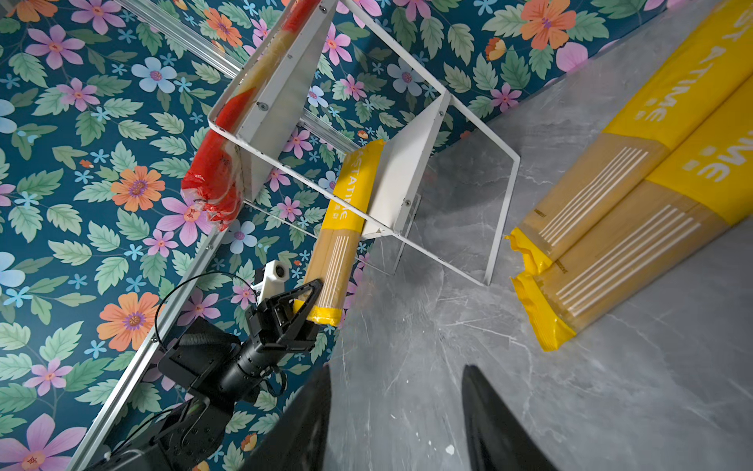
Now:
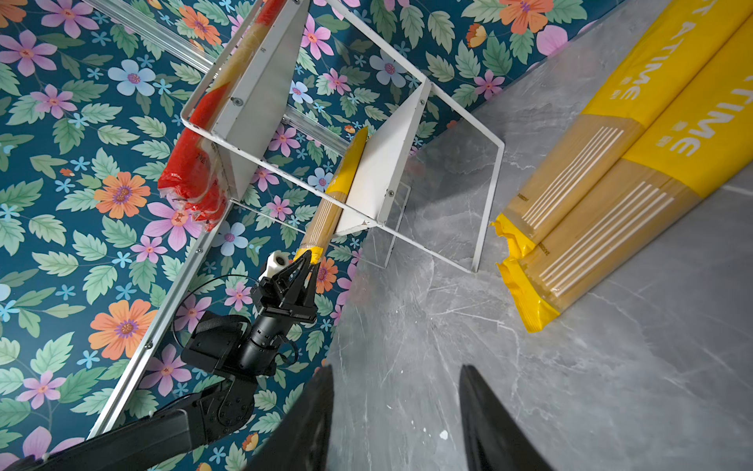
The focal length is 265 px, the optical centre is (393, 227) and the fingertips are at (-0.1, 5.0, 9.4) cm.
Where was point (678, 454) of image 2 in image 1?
out of view
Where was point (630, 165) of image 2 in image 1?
[655, 187]
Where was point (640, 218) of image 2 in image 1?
[665, 242]
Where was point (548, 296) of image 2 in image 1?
[565, 315]
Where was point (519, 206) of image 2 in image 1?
[535, 221]
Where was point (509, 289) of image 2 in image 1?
[523, 304]
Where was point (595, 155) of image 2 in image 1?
[617, 175]
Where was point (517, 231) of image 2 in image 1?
[534, 247]
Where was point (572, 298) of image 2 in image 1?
[590, 318]
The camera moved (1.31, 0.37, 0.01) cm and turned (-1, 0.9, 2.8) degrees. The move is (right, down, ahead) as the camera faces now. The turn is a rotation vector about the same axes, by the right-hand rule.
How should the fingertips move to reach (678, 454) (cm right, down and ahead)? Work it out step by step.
Match in image 1: out of view, so can't triangulate
Depth by eye ≈ 16.2 cm
Right of the camera ≈ 17.5 cm
Down from the camera ≈ 13.2 cm
Offset = (right, down, depth) - fingertips = (17.5, 13.2, 16.2) - (-0.1, 5.0, 9.4) = (17.6, 8.2, 6.8) cm
Would closing now pinch that exact spot? no
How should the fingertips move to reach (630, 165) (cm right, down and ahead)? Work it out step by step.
Match in image 1: (655, 187)
Lens distortion: small, but non-square pixels can throw off triangulation
Depth by eye ≈ 22.8 cm
Right of the camera ≈ 20.5 cm
Down from the camera ≈ -5.0 cm
Offset = (right, down, depth) - fingertips = (20.5, -5.0, 22.8) - (-0.1, 5.0, 9.4) = (20.6, -10.0, 13.4) cm
Would closing now pinch that exact spot? no
